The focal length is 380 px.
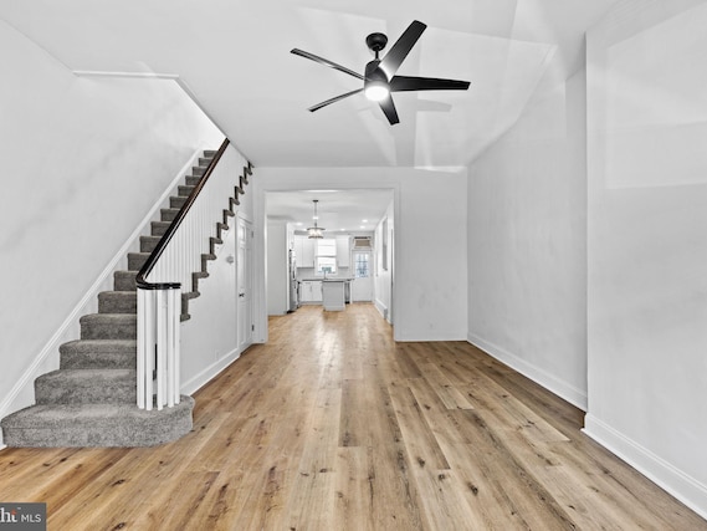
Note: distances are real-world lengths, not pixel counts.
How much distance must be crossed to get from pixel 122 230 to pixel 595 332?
4377 millimetres

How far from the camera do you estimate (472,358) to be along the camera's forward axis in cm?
484

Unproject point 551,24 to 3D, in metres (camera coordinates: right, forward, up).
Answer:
(1.35, 2.55, 1.65)

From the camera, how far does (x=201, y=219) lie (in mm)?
3905

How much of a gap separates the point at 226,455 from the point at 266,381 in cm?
161

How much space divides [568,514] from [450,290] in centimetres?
437

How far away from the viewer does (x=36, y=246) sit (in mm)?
2815

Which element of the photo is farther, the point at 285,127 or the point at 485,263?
the point at 485,263

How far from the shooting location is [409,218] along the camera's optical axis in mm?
6025

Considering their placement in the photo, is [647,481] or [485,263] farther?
[485,263]

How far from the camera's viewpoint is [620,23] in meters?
2.33

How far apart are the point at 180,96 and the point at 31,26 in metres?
2.76

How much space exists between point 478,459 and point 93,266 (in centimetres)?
359

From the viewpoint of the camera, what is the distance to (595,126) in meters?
2.52

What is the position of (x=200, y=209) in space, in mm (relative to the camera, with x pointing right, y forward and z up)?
(-1565, 3866, 573)

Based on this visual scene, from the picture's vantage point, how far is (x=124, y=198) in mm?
3987

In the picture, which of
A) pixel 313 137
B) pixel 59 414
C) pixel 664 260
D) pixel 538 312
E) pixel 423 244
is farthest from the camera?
pixel 423 244

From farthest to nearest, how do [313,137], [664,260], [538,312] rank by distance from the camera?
[313,137] > [538,312] > [664,260]

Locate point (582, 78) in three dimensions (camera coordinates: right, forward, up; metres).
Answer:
(1.89, 3.08, 1.54)

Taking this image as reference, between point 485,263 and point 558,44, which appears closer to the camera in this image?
point 558,44

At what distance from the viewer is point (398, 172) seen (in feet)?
19.8

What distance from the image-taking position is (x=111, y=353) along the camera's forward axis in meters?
3.05

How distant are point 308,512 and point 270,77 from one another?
3.16m
